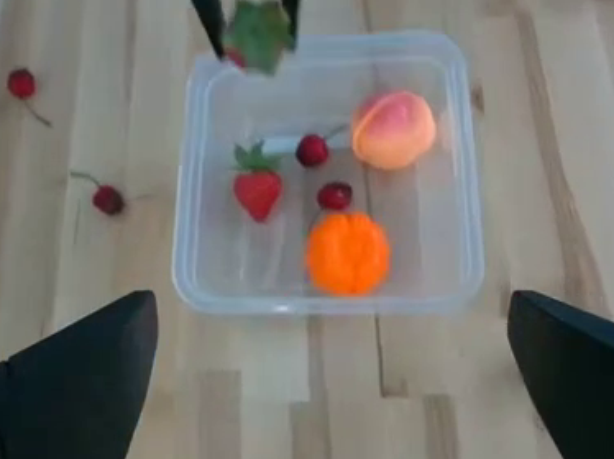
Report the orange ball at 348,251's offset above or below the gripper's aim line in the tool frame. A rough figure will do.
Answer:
down 7 cm
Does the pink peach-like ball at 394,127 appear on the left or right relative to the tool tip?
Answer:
right
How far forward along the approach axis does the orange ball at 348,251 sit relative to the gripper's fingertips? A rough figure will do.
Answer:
19 cm
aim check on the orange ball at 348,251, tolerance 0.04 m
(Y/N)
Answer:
N
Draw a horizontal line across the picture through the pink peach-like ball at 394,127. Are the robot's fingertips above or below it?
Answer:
below
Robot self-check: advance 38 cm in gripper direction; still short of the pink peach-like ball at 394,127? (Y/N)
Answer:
N
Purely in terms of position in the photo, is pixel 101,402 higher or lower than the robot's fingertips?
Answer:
lower
